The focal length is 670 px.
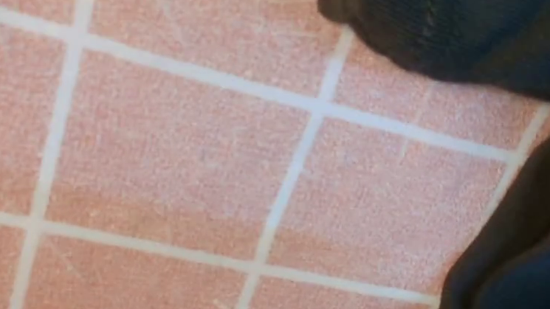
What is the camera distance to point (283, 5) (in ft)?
0.416

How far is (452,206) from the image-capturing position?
152mm

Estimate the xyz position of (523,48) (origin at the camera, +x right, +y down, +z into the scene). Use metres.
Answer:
(0.047, -0.020, 0.131)

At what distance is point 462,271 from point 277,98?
0.063m

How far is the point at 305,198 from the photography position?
14.4 centimetres

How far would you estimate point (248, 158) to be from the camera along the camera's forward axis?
0.137 meters

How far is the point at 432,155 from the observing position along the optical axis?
145 mm

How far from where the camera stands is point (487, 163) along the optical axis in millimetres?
149

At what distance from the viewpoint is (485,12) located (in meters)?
0.127

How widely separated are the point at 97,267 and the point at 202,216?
2.5cm

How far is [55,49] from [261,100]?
39mm

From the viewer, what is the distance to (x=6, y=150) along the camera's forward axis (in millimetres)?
126

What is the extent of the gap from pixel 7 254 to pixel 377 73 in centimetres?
8.4

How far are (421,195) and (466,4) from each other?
43 millimetres

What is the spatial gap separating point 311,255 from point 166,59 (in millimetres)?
55

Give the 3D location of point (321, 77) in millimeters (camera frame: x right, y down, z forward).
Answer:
(9, -15, 134)

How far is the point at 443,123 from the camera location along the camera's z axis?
14.3cm

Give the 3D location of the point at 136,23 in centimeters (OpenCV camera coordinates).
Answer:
(-2.5, -2.4, 12.2)
